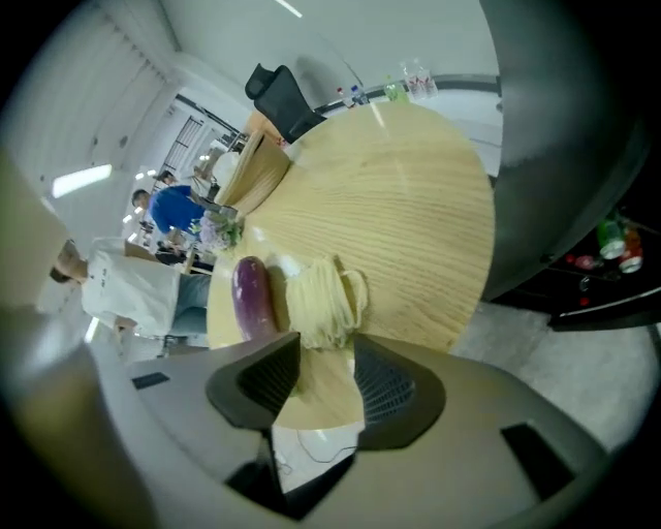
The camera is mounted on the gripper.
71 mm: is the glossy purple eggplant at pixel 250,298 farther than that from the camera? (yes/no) yes
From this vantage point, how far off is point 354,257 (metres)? About 0.134 m from the camera.
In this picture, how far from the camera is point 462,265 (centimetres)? I'd say 8.1 cm.
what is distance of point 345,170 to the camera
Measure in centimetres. Maybe 18.6 cm.
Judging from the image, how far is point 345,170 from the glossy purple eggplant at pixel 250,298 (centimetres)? Best guess: 19.3 cm.
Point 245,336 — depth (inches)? Depth: 5.8 in.
